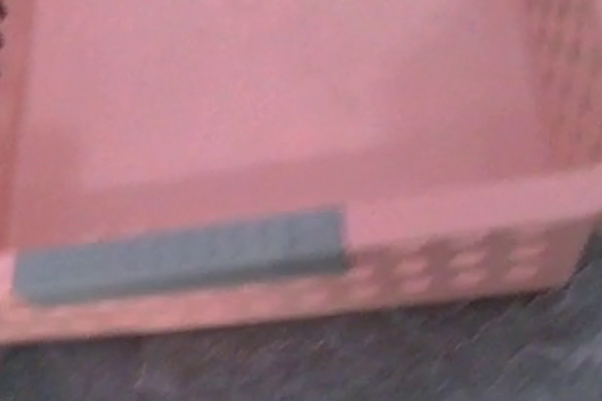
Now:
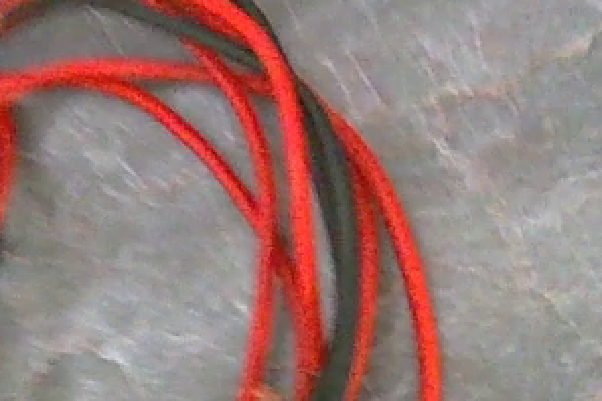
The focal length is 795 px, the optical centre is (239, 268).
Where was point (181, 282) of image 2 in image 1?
out of view
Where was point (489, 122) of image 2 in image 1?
out of view
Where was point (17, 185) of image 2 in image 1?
out of view
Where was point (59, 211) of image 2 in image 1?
out of view
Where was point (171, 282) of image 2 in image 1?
out of view
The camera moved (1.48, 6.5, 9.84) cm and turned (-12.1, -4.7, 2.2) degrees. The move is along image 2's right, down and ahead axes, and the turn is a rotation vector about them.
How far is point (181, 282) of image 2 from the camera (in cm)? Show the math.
Same point in image 1: out of view, so can't triangulate
Depth ≈ 14.4 cm
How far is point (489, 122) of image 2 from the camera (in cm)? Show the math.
Same point in image 1: out of view, so can't triangulate
Depth ≈ 12.9 cm
